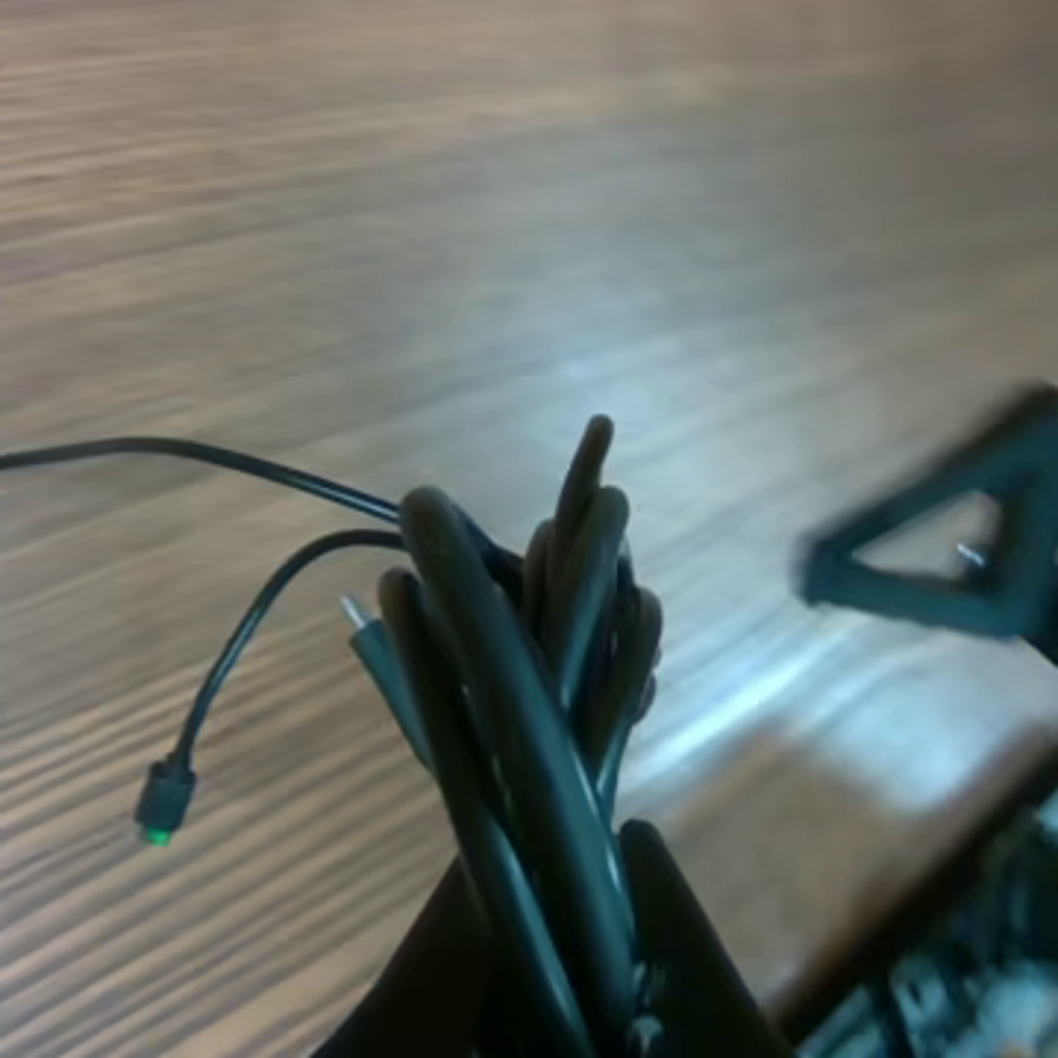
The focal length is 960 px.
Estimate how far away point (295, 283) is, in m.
0.289
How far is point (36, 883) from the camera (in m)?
0.243
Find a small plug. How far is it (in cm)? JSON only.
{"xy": [168, 789], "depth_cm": 25.7}
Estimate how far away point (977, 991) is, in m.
0.402
